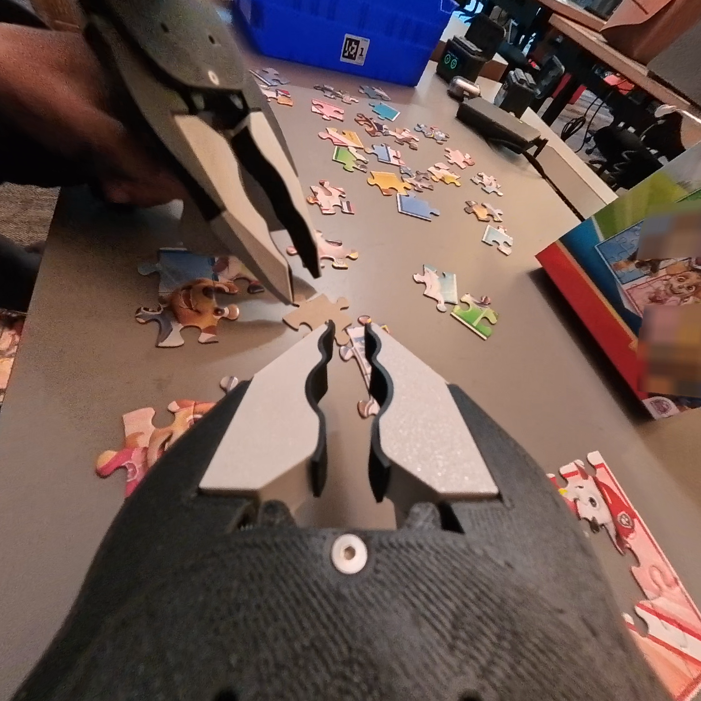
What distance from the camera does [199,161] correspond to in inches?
5.35

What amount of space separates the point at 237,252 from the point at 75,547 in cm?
14.8

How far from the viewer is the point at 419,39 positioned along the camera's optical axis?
0.444m

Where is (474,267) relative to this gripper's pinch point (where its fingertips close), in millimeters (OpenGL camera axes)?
(125, 68, -142)

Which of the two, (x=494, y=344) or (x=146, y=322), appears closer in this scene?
(x=146, y=322)

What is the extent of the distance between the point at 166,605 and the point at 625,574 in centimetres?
25.5

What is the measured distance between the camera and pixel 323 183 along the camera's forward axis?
0.957 feet

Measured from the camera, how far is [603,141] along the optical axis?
1698 mm

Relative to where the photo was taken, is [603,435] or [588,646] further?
[603,435]

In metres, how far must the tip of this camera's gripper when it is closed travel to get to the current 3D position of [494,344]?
0.154

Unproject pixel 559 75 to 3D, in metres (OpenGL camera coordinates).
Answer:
(0.361, 0.475, -0.507)

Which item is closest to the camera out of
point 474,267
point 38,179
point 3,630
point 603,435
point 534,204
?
point 3,630

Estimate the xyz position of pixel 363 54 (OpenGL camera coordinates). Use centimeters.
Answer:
(1.9, 44.1, -43.8)

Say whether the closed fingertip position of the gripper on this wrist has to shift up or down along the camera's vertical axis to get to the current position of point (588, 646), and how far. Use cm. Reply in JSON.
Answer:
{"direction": "down", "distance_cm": 5.5}

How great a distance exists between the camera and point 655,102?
1327mm

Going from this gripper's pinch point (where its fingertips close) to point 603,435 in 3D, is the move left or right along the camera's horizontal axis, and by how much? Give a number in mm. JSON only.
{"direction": "right", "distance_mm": 197}

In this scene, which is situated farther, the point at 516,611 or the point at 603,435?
the point at 603,435

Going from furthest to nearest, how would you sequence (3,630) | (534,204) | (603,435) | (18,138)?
(534,204) → (603,435) → (18,138) → (3,630)

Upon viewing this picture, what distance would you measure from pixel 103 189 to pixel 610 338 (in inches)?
15.46

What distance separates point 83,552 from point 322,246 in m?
0.227

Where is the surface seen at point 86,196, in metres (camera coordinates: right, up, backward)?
(-0.184, 0.108, -0.205)

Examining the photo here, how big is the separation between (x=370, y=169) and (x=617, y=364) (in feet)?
1.014

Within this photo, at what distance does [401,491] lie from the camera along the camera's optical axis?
71mm

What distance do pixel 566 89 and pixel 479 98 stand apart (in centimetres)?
209.0

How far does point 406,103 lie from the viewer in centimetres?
46.0

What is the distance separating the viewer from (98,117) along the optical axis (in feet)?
0.468

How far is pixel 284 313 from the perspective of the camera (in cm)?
20.4
